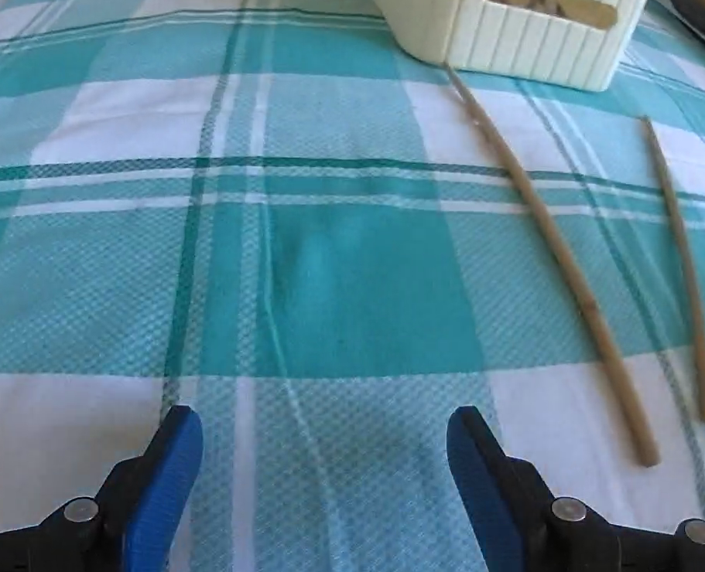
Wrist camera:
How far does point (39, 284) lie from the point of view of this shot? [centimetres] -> The z-distance from the camera to point (39, 284) is 14.3 centimetres.
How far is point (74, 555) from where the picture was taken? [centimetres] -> The range from the camera to point (74, 555) is 5.9 centimetres.
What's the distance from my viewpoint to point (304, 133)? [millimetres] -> Point (304, 133) is at a depth of 206 millimetres.
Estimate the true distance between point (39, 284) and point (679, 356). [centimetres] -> The straight-line distance between point (39, 284) and point (679, 356) is 24.5 centimetres.
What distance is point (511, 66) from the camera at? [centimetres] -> In this image, the depth of point (511, 66) is roughly 26.5 centimetres.
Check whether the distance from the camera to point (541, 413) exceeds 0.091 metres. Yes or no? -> yes
